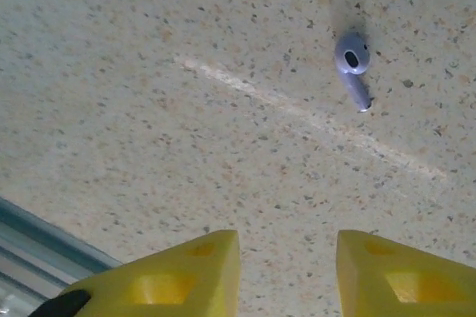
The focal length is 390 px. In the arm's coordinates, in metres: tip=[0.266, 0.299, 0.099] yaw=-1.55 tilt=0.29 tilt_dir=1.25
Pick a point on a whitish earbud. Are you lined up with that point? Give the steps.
Whitish earbud: pixel (352, 51)
Where the gripper would land: (339, 113)
Error right in the picture ≈ 0.006 m
Error up in the picture ≈ 0.032 m
Picture right, in the arm's axes = (cos(yaw), sin(yaw)) = (cos(-1.55), sin(-1.55)) = (0.021, -1.000)
Picture up, in the arm's axes = (-sin(yaw), cos(yaw)) = (1.000, 0.021)
Move = error right × picture right + error up × picture up = 0.006 × (0.021, -1.000) + 0.032 × (1.000, 0.021) = (0.032, -0.005) m
Goal = tip + move = (0.266, 0.299) + (0.032, -0.005) = (0.298, 0.294) m
Length of the move = √(0.032² + (-0.005)²) = 0.032 m
Lined up (within 0.02 m)? 0.032 ≥ 0.02, so no
